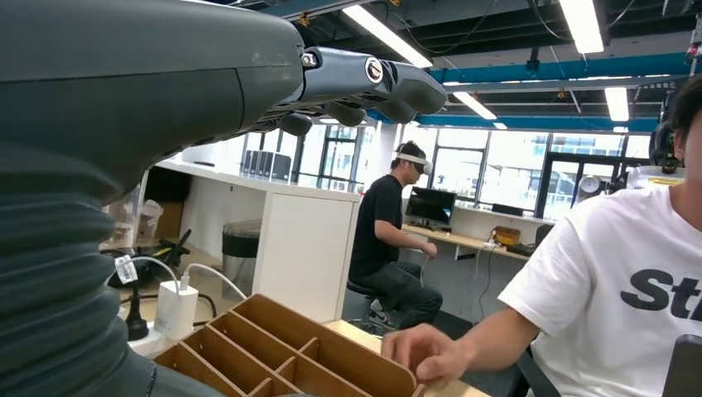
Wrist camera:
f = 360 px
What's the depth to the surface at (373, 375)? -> Maybe 10.7 in.
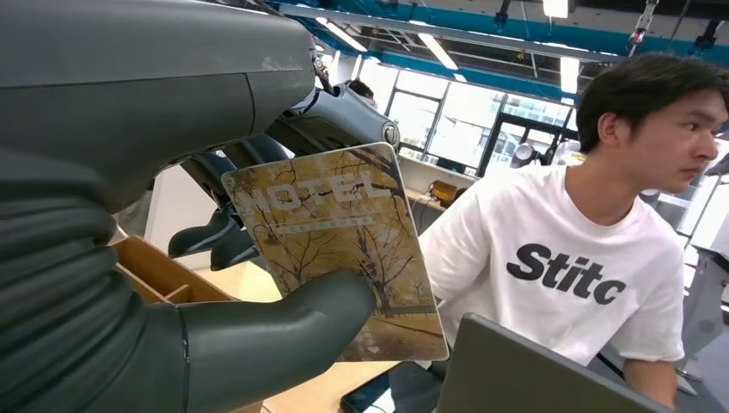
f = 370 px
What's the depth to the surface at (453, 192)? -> Maybe 103.3 in.
